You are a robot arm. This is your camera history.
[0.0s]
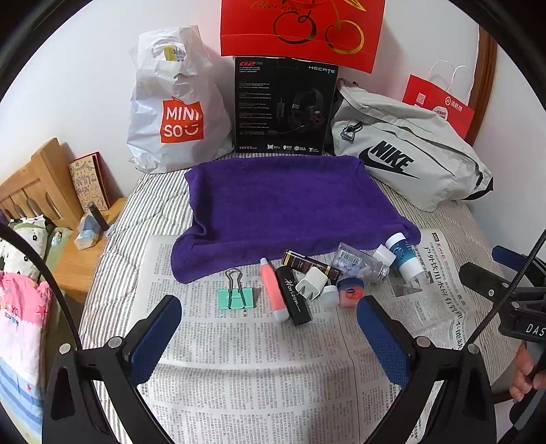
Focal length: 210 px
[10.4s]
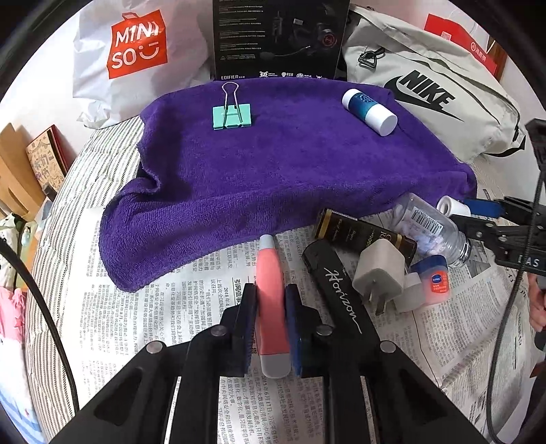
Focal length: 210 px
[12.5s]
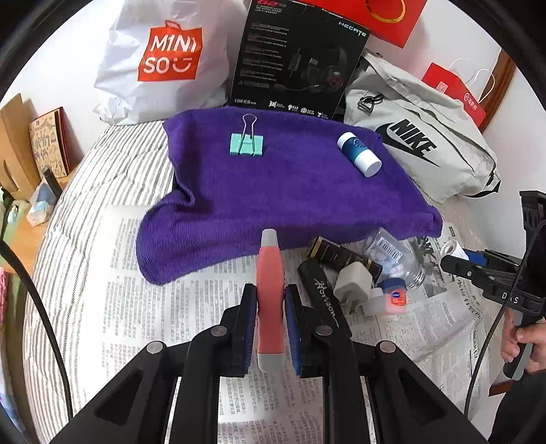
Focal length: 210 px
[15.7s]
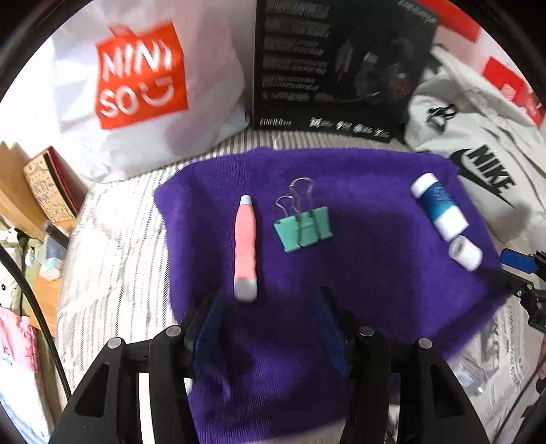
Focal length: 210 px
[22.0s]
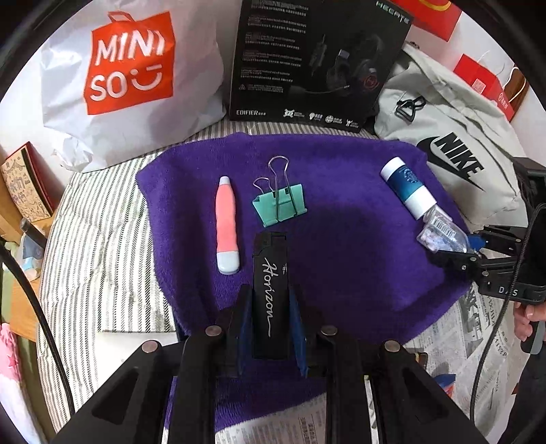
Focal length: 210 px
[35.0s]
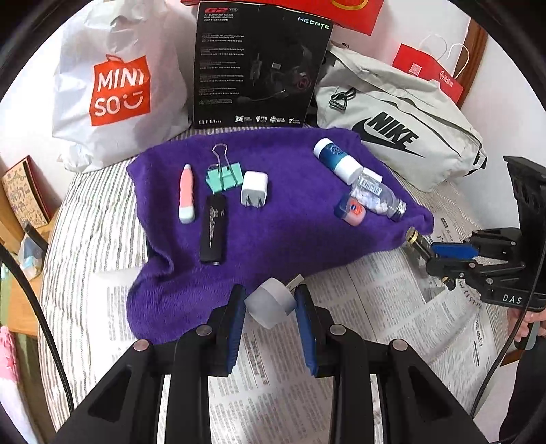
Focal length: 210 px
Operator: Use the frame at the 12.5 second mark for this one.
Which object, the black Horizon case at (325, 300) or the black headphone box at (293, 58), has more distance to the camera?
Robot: the black headphone box
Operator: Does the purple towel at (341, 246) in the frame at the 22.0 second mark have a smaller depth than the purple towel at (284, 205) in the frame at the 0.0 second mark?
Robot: yep
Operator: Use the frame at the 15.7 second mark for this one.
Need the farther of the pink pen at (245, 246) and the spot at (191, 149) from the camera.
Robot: the spot at (191, 149)
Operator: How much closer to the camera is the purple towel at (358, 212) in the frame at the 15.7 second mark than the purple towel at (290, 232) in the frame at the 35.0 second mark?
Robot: 34 mm
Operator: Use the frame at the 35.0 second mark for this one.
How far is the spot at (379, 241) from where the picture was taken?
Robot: 213 mm
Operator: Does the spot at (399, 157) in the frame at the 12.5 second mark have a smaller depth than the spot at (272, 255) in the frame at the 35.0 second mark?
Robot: nope
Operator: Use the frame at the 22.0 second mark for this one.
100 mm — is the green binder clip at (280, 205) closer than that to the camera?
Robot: nope
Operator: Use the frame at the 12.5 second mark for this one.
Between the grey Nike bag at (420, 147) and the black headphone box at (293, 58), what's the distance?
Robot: 277 mm
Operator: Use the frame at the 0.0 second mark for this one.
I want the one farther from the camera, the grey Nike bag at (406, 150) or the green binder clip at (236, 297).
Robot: the grey Nike bag
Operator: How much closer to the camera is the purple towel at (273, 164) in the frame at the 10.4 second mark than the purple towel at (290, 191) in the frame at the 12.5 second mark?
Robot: 58 mm
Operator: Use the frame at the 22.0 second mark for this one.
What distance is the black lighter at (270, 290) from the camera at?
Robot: 113 mm
